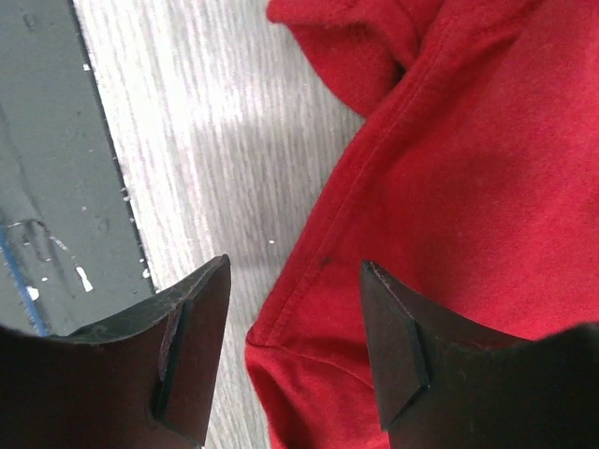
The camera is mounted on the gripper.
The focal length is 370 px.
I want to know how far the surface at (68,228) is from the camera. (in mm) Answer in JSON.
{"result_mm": 161}
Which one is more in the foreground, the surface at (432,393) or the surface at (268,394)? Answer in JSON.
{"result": "surface at (432,393)"}
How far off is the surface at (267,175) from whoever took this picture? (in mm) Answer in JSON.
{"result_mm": 153}
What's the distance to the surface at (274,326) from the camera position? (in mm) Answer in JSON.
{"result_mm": 168}
